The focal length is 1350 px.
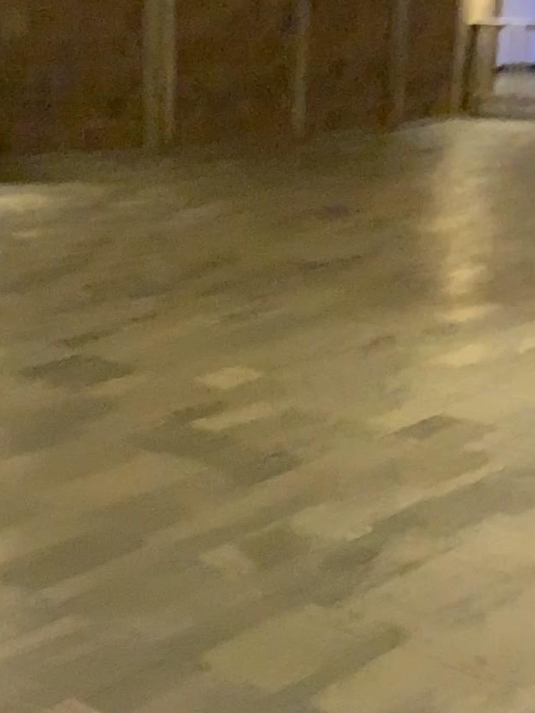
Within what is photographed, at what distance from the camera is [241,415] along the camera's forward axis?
478cm

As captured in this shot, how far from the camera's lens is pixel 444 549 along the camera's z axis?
368 cm

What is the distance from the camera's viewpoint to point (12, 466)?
13.9 ft

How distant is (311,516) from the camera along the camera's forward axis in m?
3.88

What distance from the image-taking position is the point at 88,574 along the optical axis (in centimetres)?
347

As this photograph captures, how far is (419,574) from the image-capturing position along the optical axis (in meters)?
3.51
